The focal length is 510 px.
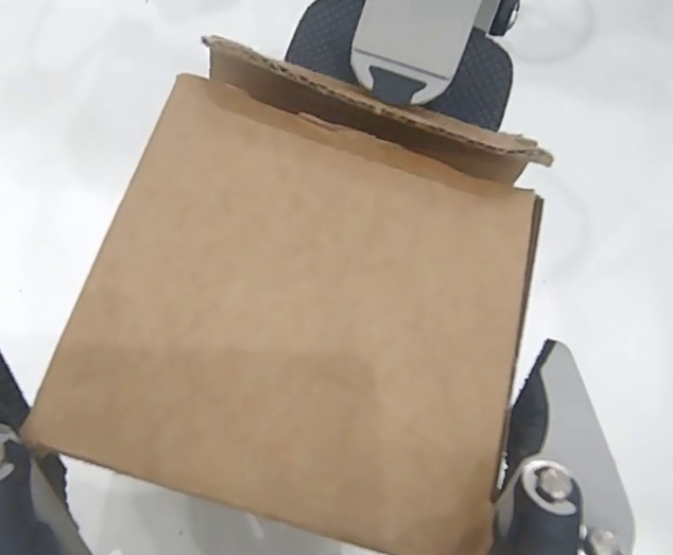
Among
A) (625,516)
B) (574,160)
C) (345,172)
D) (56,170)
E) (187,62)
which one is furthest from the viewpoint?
(574,160)

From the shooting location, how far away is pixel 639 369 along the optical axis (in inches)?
7.89

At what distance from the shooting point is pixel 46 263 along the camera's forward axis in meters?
0.17

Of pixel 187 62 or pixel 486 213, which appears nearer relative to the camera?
pixel 486 213

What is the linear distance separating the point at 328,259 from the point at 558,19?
234 mm

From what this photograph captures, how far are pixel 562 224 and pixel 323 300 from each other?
0.16m

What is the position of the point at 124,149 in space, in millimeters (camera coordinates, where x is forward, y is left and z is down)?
(188, 80, -49)

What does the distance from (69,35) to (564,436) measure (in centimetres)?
22.6

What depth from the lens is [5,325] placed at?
0.505ft

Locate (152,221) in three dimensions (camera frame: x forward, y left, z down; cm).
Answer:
(9.3, 3.4, -1.1)

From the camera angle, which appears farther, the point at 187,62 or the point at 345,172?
the point at 187,62

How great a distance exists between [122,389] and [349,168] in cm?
6.5

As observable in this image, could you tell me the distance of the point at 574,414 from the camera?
100mm

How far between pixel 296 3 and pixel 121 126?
0.329 feet

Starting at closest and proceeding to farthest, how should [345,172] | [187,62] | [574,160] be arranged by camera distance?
[345,172] → [187,62] → [574,160]

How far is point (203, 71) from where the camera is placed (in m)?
0.21

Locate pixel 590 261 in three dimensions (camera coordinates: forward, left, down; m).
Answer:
(0.215, -0.102, -0.006)

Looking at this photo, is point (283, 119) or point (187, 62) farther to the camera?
point (187, 62)

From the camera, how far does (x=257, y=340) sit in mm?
86

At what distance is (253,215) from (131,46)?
0.15 meters

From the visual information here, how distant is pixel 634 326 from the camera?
20.8 centimetres

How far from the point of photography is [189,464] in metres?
0.08

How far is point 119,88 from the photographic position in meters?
0.20
